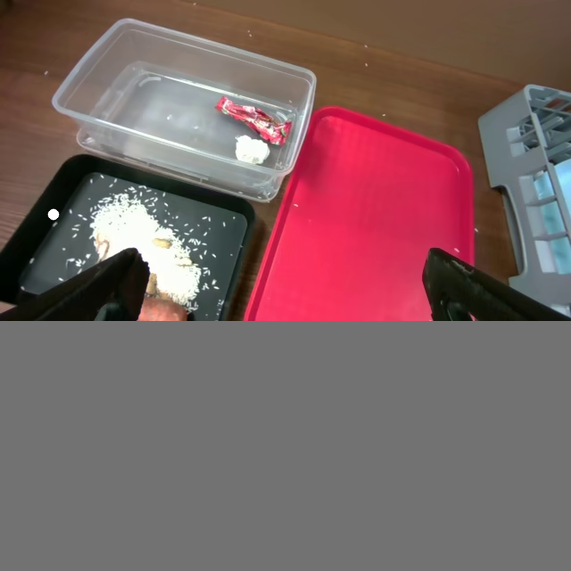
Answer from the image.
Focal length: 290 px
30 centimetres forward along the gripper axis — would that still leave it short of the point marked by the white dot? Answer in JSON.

{"result": false}

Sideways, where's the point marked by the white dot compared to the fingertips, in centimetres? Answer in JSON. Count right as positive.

{"right_cm": -30.8}

